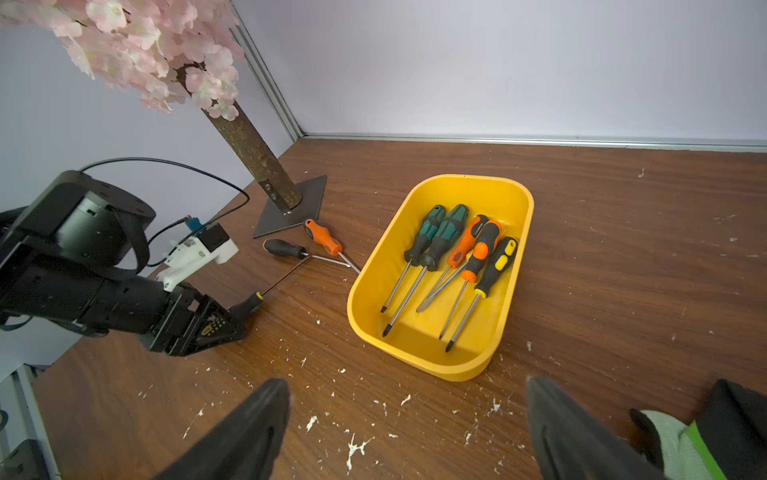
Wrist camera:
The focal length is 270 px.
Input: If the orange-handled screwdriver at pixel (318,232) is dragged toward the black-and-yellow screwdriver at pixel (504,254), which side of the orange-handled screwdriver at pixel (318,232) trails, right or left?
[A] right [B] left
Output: B
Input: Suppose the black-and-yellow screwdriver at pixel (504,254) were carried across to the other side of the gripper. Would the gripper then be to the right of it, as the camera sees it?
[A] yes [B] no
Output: A
